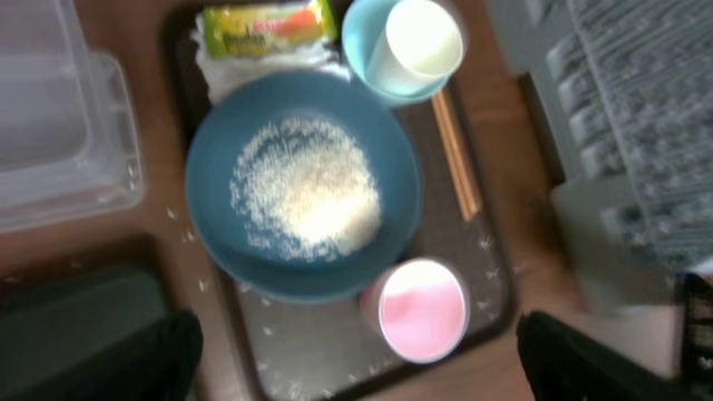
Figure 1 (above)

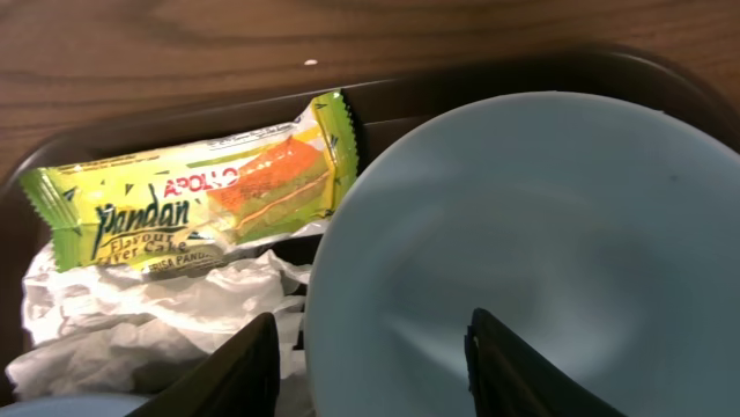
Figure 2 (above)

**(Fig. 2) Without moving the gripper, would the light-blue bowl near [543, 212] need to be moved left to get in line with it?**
Yes

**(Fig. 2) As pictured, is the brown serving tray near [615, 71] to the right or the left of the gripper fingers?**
Right

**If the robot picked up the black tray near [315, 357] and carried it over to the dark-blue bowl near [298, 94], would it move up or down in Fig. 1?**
Up

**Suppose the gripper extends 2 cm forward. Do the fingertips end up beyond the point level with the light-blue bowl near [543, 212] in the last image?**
No

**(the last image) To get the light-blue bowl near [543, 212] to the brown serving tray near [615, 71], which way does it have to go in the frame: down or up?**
Up

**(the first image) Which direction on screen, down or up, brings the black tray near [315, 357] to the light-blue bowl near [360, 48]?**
Up

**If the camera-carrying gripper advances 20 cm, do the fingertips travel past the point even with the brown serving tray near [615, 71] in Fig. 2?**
Yes

